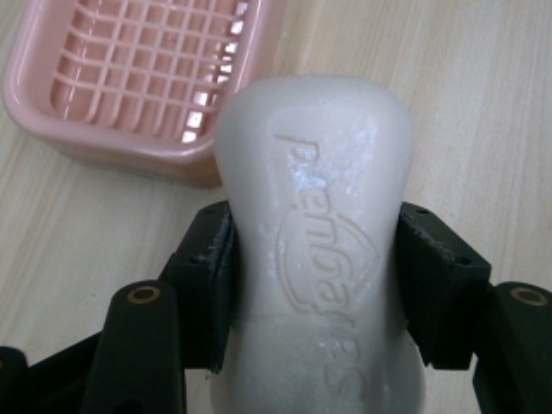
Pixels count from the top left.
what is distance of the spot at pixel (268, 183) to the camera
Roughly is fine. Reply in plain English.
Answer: Looks like 74mm.
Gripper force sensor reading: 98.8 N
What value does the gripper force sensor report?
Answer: The gripper force sensor reports 98.8 N.
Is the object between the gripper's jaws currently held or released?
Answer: It is held between the two jaws of the gripper.
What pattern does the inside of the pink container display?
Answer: A grid pattern.
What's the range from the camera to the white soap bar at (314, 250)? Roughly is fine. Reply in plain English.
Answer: The depth is 71mm.
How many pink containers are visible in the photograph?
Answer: One pink container.
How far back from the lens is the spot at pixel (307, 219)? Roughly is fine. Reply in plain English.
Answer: Around 73mm.
